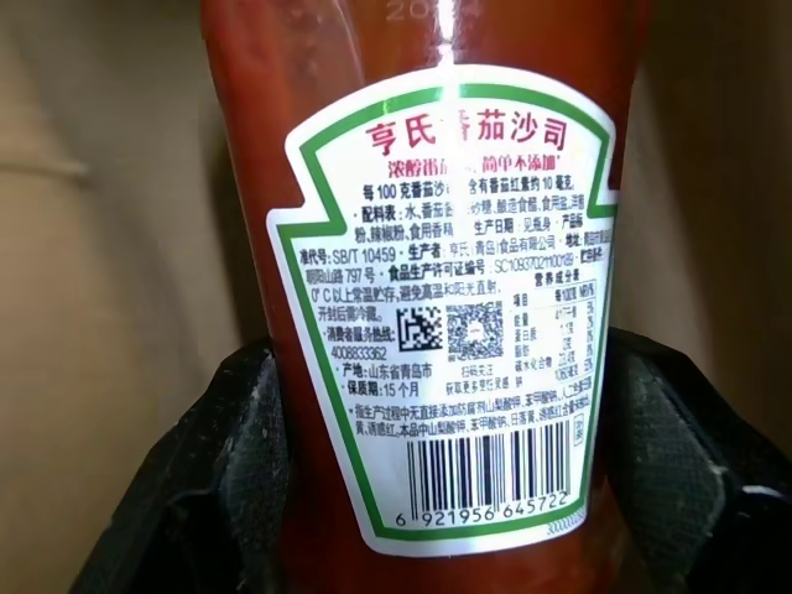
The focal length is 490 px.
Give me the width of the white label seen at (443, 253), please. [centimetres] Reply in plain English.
The real-world width of the white label seen at (443, 253) is close to 4.6 cm.

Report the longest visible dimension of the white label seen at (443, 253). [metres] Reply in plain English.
Measured end to end, the white label seen at (443, 253) is approximately 0.067 m.

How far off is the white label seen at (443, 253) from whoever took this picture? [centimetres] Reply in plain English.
The estimated depth of the white label seen at (443, 253) from the camera is 6.4 cm.

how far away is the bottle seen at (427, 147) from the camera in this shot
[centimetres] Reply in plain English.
The bottle seen at (427, 147) sits 6.2 cm from the camera.

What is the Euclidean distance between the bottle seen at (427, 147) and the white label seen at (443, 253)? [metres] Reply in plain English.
The segment joining the bottle seen at (427, 147) and the white label seen at (443, 253) has a length of 0.014 m.

